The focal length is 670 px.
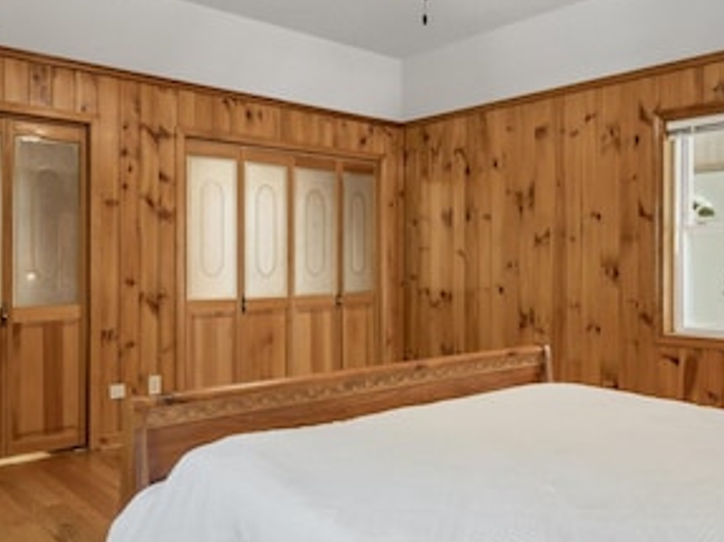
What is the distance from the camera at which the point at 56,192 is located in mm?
3986

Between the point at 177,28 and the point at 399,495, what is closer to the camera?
the point at 399,495

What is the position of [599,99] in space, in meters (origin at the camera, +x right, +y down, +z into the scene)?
(1.45, -1.05, 4.02)

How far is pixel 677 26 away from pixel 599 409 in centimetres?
253

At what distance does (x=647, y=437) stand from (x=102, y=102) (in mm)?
3581

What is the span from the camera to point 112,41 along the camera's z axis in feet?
13.0

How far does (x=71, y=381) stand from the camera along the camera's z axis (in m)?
4.04

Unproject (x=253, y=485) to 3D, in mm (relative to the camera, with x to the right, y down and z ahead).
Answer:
(-230, 456, 1435)

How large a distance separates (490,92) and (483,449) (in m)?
3.48

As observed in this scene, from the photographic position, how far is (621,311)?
392cm

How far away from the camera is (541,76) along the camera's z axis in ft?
14.2

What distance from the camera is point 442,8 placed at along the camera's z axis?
13.7 ft

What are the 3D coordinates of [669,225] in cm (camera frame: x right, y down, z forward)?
(174, -26, 372)

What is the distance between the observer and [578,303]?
13.6 ft

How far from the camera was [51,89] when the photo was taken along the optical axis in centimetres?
388

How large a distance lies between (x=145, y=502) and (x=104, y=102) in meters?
3.10

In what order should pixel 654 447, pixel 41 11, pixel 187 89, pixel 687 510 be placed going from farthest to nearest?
pixel 187 89, pixel 41 11, pixel 654 447, pixel 687 510

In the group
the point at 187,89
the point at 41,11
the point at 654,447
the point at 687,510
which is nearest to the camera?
the point at 687,510

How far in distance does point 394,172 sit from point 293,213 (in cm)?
101

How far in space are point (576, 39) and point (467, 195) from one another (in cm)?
132

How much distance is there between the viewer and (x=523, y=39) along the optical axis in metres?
4.38

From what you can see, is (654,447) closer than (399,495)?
No

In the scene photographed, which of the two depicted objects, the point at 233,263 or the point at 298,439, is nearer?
the point at 298,439
